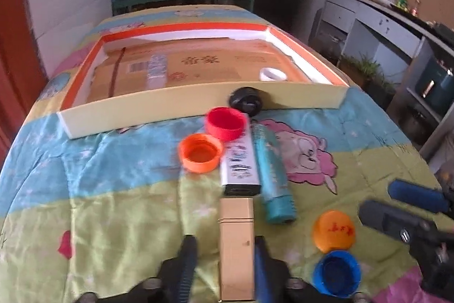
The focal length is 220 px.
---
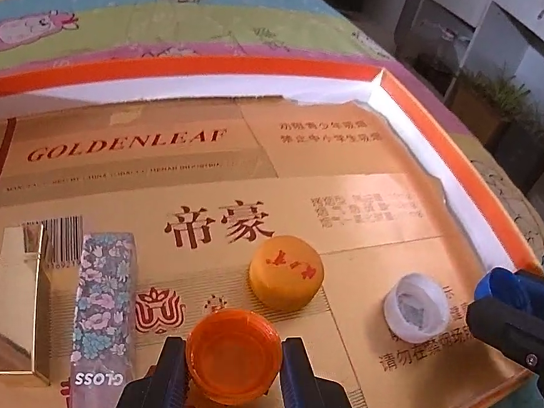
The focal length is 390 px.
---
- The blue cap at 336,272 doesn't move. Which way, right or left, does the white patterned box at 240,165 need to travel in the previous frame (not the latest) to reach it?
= right
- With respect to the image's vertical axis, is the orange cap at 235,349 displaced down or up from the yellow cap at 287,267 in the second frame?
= down
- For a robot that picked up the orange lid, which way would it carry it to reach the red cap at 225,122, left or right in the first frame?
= left
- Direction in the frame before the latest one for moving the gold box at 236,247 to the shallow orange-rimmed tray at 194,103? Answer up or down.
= up
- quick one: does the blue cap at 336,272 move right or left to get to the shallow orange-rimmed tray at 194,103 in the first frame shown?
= left
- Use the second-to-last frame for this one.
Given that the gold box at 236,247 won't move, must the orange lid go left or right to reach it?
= left
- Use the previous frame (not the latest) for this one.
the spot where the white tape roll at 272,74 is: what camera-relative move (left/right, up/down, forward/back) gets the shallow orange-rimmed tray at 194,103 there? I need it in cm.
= right by 8.3; up by 6.3; forward by 5.9
